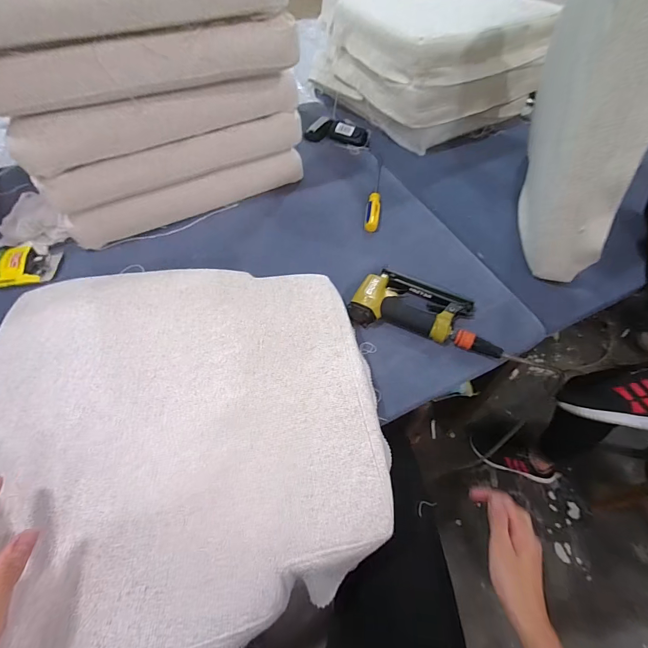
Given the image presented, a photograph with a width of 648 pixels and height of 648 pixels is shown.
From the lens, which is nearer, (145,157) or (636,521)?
(145,157)

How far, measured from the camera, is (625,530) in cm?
112.7

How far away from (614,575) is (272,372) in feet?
4.504

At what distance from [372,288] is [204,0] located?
518mm

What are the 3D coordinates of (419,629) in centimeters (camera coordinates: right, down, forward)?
(11.2, 34.9, 42.8)

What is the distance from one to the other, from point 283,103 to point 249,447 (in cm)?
65.2

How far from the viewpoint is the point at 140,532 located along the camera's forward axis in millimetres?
392

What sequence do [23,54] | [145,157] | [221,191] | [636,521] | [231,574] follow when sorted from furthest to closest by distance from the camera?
[636,521], [221,191], [145,157], [23,54], [231,574]

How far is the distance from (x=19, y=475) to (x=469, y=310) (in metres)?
0.658

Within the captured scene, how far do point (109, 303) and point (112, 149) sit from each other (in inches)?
11.33

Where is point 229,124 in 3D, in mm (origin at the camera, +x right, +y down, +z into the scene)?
(-184, -395, 672)

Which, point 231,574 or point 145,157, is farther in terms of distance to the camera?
point 145,157

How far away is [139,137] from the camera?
61.9 cm

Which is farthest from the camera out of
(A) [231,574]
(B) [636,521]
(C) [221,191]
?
(B) [636,521]

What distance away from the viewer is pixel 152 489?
16.25 inches

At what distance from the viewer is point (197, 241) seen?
754 mm

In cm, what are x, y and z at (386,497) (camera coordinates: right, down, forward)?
(7.3, 19.6, 41.5)

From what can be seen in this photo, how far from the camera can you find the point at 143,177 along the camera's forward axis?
679 mm

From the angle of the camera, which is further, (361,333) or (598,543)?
(598,543)

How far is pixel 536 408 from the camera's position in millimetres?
1386

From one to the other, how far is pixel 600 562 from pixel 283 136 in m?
1.585

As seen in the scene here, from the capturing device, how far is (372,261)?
0.710 metres

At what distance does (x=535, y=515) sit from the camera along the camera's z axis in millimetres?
1149
